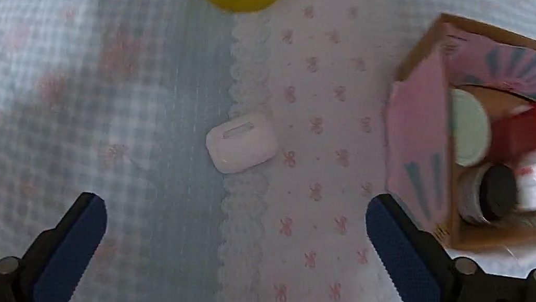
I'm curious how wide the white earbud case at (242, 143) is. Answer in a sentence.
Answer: For the white earbud case at (242, 143), the width is 6.3 cm.
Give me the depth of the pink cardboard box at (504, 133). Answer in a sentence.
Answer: Judging by eye, the pink cardboard box at (504, 133) is 25.2 cm from the camera.
